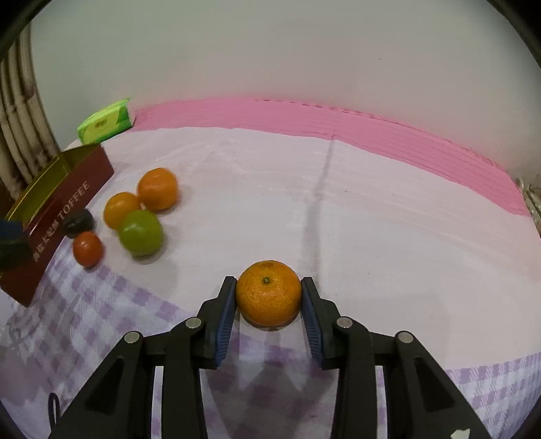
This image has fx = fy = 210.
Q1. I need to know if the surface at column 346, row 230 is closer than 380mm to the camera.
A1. yes

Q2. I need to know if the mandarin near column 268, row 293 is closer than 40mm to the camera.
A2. no

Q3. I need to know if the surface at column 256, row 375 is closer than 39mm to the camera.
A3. no

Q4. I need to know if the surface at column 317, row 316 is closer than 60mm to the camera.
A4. no

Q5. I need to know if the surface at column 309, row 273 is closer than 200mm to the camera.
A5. yes

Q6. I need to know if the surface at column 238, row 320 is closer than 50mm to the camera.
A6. no

